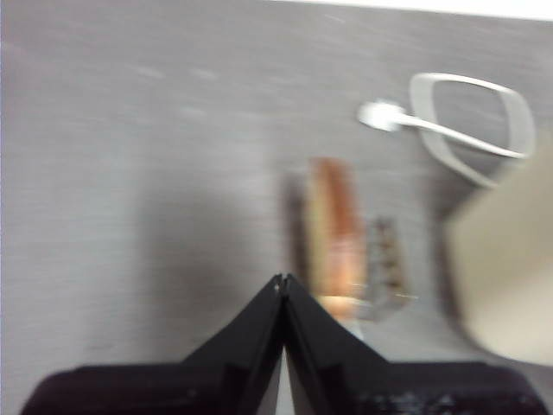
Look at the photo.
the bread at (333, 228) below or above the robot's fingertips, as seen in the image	Above.
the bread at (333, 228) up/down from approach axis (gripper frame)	Down: 2.6 cm.
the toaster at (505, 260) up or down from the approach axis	Down.
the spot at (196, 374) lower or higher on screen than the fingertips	Lower.
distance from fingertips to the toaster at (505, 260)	25.5 cm.
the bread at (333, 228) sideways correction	Right: 3.0 cm.
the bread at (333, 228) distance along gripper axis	11.8 cm.
